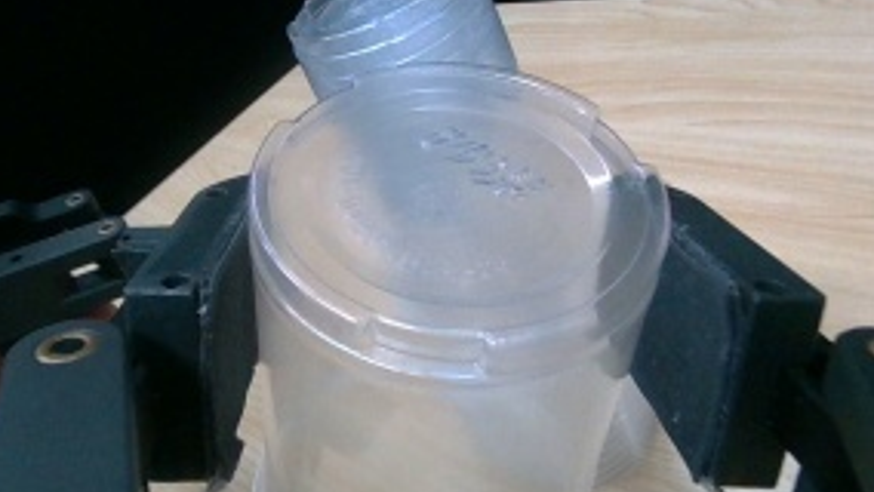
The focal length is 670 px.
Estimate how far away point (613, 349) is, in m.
0.075
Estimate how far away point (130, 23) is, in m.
0.999
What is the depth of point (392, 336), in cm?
7.0
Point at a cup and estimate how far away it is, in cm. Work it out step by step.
Position in the image: (460, 207)
Edges: (260, 315), (641, 315)
Size in the image = 641 - 260 = 381 px
Real size: about 4.4 cm
Distance from the camera = focal length * real size / size in the image = 670 * 4.4 / 381 = 7.7 cm
